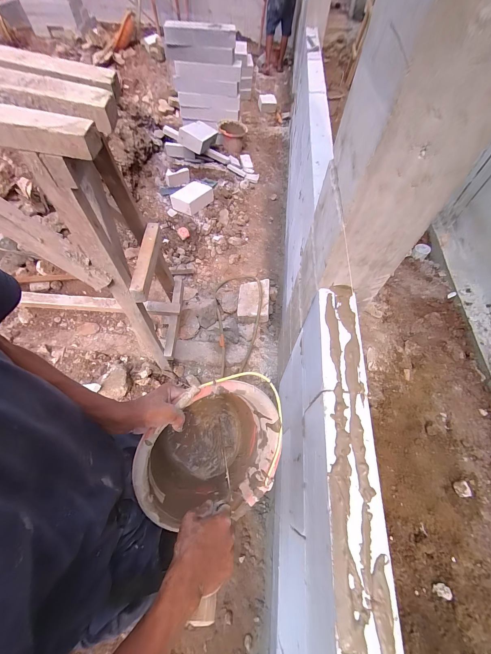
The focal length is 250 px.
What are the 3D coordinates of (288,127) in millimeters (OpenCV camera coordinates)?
(377, -1736, 2309)

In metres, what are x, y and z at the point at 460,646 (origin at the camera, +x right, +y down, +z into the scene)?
(0.774, 1.157, 0.799)

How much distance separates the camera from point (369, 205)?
0.494 metres

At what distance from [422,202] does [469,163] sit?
76 millimetres

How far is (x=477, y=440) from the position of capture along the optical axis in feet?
3.874

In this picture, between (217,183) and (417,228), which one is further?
(217,183)

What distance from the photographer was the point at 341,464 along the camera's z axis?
17.65 inches

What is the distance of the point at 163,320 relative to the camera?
4.898 feet

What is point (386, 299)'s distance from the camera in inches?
64.68

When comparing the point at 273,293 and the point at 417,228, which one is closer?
the point at 417,228

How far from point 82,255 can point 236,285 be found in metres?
1.045

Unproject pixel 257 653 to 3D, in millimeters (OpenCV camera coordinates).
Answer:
(44, 1157, 784)

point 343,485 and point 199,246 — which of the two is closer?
point 343,485

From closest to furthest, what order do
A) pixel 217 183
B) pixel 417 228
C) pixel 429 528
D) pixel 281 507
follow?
pixel 417 228
pixel 281 507
pixel 429 528
pixel 217 183

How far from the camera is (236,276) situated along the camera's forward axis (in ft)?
5.707

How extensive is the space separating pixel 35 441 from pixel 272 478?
421 millimetres

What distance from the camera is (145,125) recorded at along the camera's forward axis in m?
1.856

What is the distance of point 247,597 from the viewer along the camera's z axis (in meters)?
0.860

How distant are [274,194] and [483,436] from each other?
208.1 cm

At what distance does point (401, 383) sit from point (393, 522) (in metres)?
0.665

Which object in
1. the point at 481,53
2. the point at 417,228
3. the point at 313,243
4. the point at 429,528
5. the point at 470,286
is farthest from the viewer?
the point at 470,286

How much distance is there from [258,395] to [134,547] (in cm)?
31.2

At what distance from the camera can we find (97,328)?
1.480 meters
